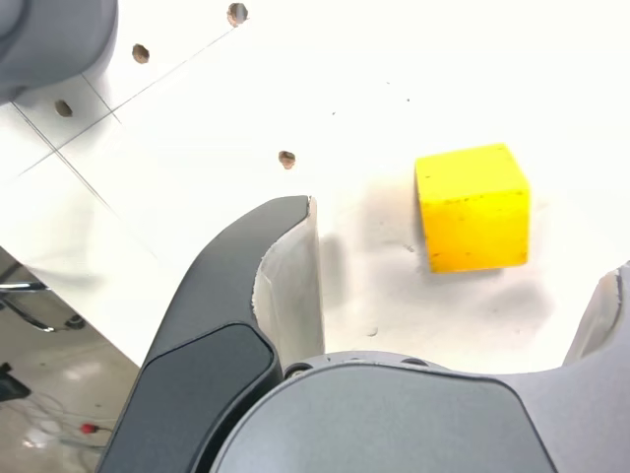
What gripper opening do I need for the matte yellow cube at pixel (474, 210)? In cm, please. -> 4.2 cm
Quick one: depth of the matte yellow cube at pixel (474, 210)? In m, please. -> 0.156 m
